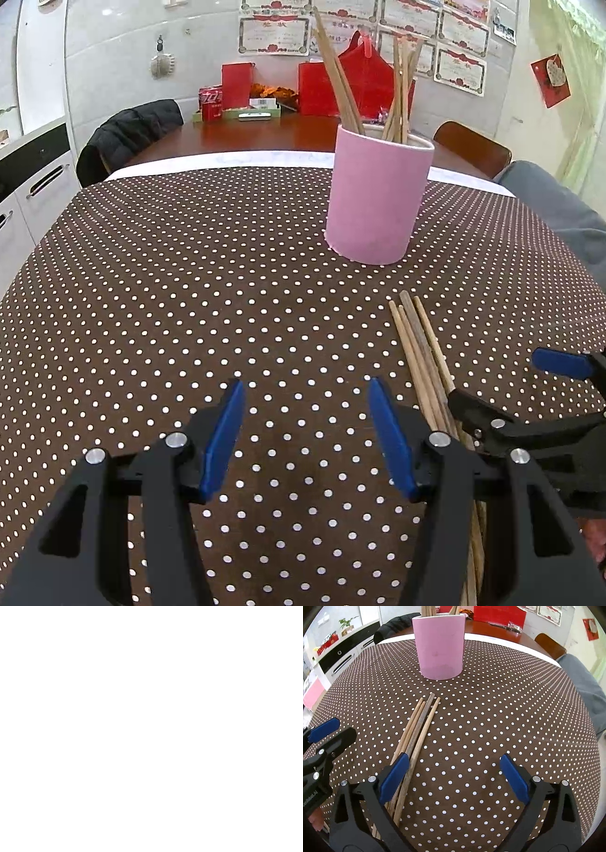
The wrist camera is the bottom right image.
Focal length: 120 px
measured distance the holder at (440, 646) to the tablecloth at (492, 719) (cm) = 12.2
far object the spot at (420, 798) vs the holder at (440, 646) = holder at (440, 646)
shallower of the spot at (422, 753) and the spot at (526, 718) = spot at (422, 753)
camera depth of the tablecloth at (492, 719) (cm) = 14.3
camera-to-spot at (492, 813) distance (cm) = 8.6
